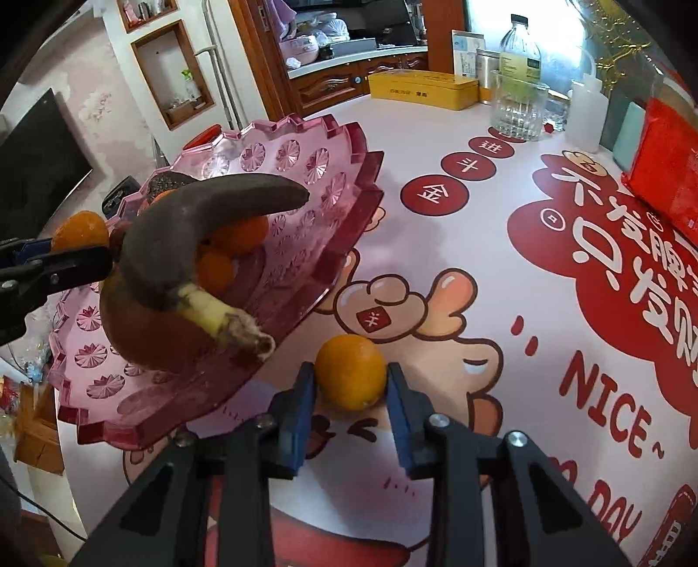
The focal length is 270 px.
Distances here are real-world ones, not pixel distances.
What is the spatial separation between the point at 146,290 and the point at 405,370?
0.390 feet

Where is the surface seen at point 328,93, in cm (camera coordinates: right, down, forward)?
(-10.6, -102.9, 103.2)

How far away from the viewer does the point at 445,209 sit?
18.8 cm

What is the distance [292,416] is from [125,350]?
92 millimetres

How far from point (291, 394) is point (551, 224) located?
0.723 ft

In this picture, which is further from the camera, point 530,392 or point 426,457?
point 530,392

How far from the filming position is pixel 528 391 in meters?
0.109

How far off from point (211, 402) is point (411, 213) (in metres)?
0.179

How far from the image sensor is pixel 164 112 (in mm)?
840

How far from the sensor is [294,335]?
151 mm

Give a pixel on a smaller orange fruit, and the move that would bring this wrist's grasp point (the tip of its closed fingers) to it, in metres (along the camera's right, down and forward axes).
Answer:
[350, 371], offset (-0.001, -0.008, -0.024)

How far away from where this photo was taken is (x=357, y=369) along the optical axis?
10.6 cm

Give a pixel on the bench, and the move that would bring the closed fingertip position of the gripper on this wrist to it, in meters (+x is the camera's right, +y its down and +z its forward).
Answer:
[436,262], offset (0.054, -0.061, 0.033)

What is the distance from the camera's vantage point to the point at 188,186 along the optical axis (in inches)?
4.47

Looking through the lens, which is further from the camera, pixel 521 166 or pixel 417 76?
pixel 417 76

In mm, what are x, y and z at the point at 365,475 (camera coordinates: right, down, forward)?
(7, 81, 104)

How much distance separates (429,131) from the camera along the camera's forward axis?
27.2cm

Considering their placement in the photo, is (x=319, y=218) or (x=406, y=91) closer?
(x=319, y=218)

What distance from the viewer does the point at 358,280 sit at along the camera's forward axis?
6.49 inches
